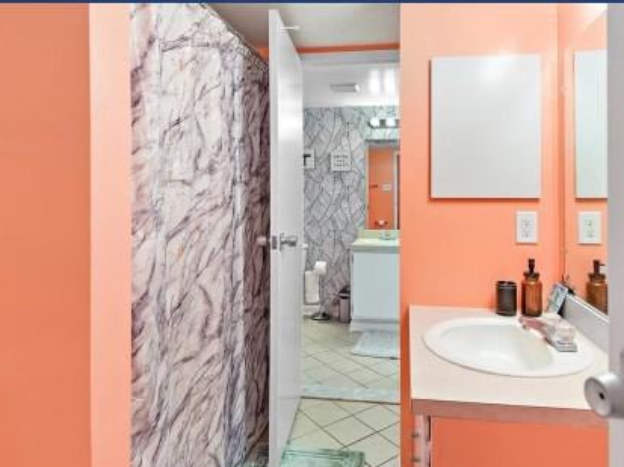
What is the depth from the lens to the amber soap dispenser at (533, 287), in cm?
138.1
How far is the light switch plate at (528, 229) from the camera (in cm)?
147.5
